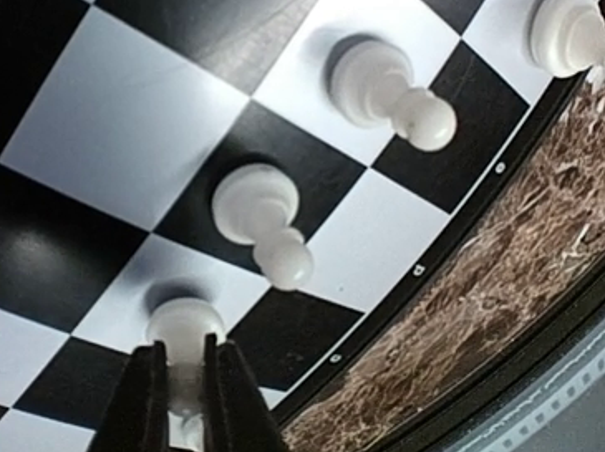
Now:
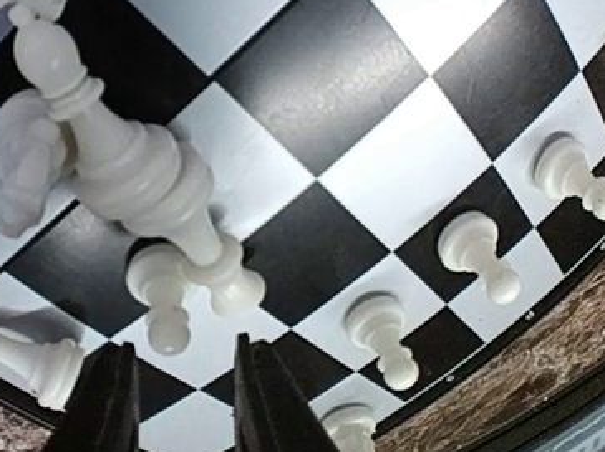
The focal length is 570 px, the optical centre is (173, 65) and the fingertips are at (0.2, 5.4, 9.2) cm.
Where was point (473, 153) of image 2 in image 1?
[210, 89]
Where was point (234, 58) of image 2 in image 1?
out of view
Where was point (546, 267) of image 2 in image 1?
[415, 211]
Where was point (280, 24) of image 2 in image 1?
out of view
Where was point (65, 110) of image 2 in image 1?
out of view
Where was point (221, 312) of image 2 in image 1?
out of view
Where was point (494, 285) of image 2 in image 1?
[269, 267]
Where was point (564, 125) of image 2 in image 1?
[357, 24]
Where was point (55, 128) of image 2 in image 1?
out of view
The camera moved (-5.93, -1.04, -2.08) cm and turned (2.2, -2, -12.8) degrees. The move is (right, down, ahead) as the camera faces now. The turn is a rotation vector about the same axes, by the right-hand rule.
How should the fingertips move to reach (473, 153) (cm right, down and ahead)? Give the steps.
Match in image 1: (210, 89)
Lens distortion: too large to triangulate
Depth by eye ≈ 11.5 cm
Right of the camera ≈ 6.7 cm
Down from the camera ≈ 2.0 cm
From the fingertips = (right, down, depth) - fingertips = (6.7, 2.0, 11.5) - (0.2, 5.4, 9.2) = (6.5, -3.4, 2.3) cm
Would closing now pinch that exact spot? no
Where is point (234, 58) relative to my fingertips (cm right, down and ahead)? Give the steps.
Match in image 1: out of view, so can't triangulate
Depth by eye ≈ 10.3 cm
Right of the camera = (x - centre x) × depth / focal length = (234 - 173) × 10.3 / 570 = 1.1 cm
Down from the camera = (y - centre y) × depth / focal length = (58 - 65) × 10.3 / 570 = -0.1 cm
From the fingertips = (right, down, depth) - fingertips = (1.1, -0.1, 10.3) - (0.2, 5.4, 9.2) = (0.9, -5.5, 1.1) cm
Would closing now pinch that exact spot? no
